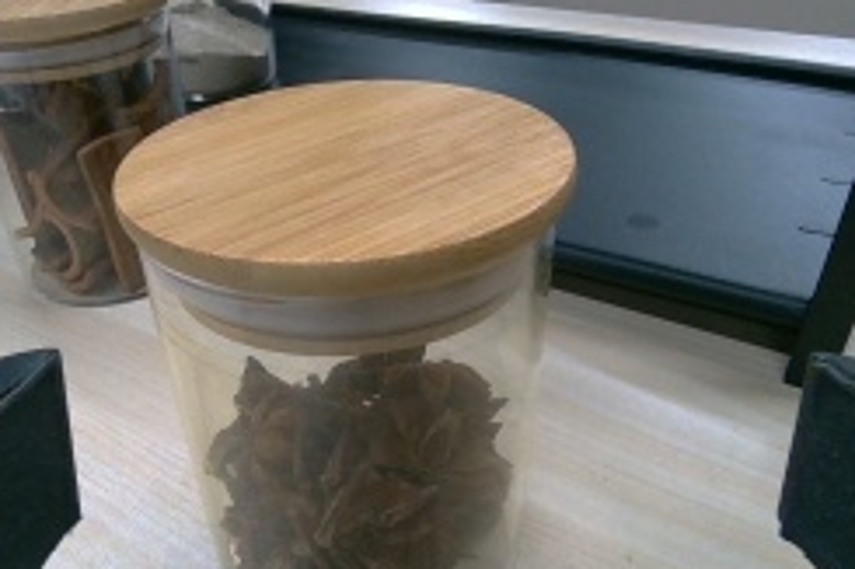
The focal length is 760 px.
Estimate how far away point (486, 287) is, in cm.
9.8
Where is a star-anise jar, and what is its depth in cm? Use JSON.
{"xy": [343, 207], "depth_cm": 9.8}
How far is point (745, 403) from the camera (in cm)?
18.7
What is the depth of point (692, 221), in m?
0.239
